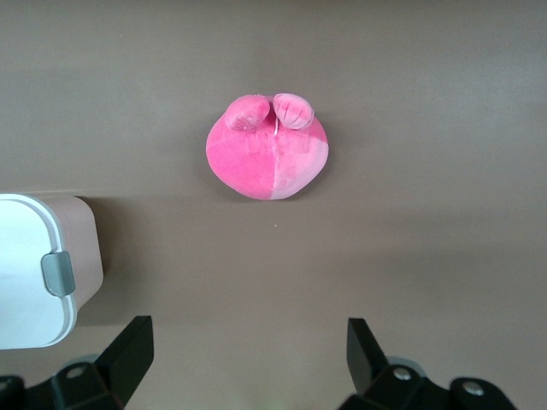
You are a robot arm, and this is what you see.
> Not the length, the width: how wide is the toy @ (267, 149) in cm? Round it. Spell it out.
Eighteen centimetres.
